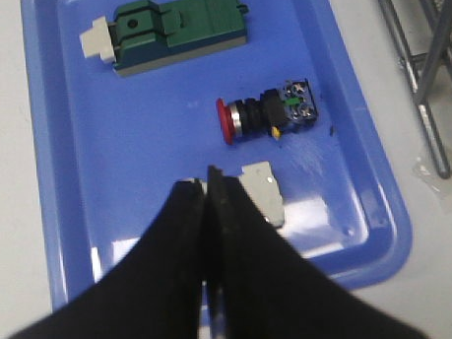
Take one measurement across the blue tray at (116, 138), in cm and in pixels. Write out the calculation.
True span ≈ 26.1 cm
Opposite edges: (34, 126), (359, 88)
Span in the image = sqrt((359 - 34)^2 + (126 - 88)^2) = 327 px
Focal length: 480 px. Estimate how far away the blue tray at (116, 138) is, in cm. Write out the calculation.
Depth = focal length * true span / span in the image = 480 * 26.1 / 327 = 38.3 cm
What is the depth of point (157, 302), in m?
0.068
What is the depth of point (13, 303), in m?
0.382
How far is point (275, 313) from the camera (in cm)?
6.4
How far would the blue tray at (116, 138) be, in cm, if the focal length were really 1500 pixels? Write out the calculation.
Depth = focal length * true span / span in the image = 1500 * 26.1 / 327 = 119.7 cm
